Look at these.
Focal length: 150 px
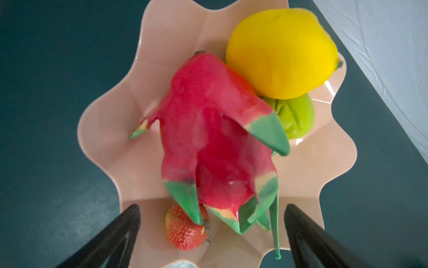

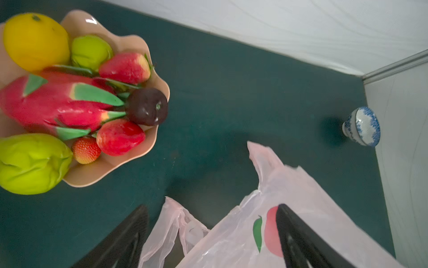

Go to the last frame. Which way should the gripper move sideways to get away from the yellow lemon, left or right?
right
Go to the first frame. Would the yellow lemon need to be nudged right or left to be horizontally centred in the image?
left
